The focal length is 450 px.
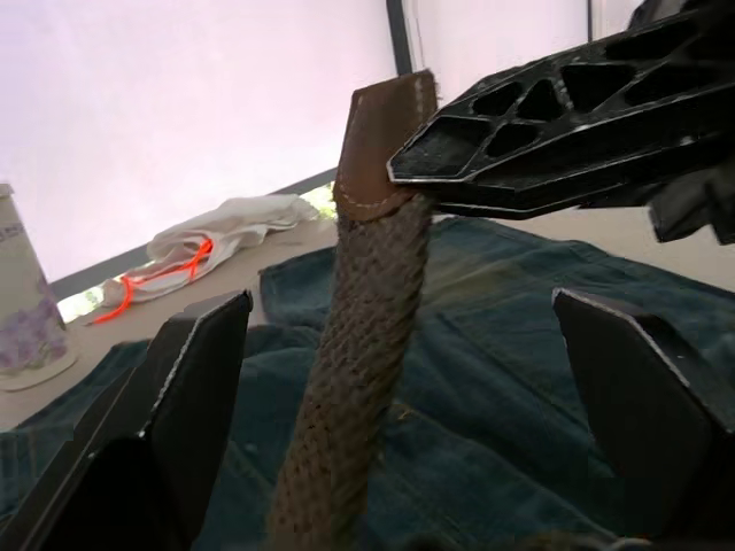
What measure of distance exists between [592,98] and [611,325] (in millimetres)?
49

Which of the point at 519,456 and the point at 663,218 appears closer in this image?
the point at 663,218

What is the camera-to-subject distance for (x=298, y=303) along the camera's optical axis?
1.380 ft

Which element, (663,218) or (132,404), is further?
(663,218)

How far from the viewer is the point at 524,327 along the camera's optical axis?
314mm

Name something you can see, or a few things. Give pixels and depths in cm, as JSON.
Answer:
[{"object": "raised strap", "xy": [350, 380], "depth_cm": 9.7}]

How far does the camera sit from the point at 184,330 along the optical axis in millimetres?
76

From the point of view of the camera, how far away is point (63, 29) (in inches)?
27.06

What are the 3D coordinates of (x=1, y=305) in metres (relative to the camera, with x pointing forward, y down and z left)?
(0.370, 0.025, 0.305)

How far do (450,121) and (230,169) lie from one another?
881 millimetres

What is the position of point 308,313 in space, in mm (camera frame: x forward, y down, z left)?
(380, 32, 50)

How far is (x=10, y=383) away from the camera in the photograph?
1.258ft

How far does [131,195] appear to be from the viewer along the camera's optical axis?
0.76m

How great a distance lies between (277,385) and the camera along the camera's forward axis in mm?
274

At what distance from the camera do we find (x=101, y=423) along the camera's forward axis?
0.198 ft

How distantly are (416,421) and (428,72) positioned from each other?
178 millimetres

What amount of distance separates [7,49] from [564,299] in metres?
0.84

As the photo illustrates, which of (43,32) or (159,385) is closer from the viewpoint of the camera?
(159,385)
